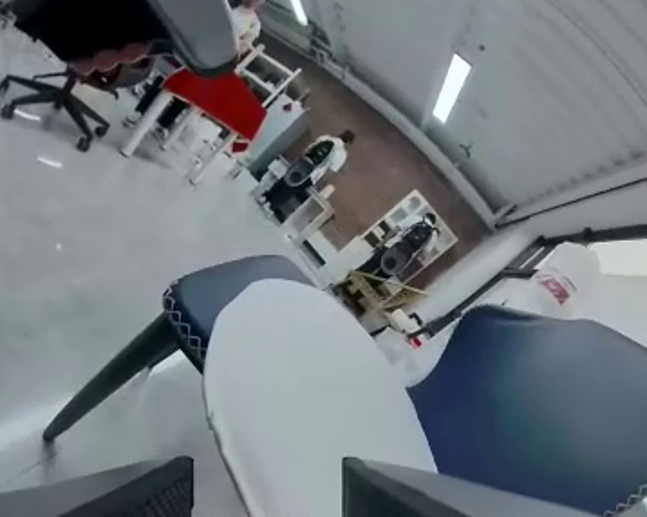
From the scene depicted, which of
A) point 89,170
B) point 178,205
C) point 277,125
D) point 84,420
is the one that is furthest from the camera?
point 277,125

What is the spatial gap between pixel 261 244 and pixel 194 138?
5.620ft

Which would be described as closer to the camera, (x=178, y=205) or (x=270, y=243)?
(x=178, y=205)

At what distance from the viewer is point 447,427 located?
370 millimetres

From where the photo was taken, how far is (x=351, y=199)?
4811 mm

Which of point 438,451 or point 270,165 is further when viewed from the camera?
point 270,165

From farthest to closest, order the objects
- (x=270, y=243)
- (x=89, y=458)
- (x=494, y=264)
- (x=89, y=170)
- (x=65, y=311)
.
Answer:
(x=494, y=264) → (x=270, y=243) → (x=89, y=170) → (x=65, y=311) → (x=89, y=458)

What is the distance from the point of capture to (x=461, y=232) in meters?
4.590

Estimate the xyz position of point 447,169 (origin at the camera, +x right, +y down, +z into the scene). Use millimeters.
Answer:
(2023, -1492, 4511)

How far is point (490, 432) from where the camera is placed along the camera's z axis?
12.35 inches

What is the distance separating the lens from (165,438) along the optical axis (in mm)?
445

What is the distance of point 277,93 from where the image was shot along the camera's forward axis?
451.5cm

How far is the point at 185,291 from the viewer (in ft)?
0.563

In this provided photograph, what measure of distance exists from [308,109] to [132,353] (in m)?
5.512

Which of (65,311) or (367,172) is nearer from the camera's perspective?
(65,311)

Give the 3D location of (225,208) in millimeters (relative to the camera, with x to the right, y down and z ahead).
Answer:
(-866, -474, 2389)

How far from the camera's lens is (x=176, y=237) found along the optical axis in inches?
48.21

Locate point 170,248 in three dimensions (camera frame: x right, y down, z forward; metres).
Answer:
(-0.675, -0.069, 1.114)

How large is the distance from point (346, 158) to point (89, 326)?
4.425 m

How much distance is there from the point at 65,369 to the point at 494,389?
0.805 m

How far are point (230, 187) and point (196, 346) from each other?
3.491m

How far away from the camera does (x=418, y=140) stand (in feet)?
15.021

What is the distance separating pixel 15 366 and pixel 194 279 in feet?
1.626
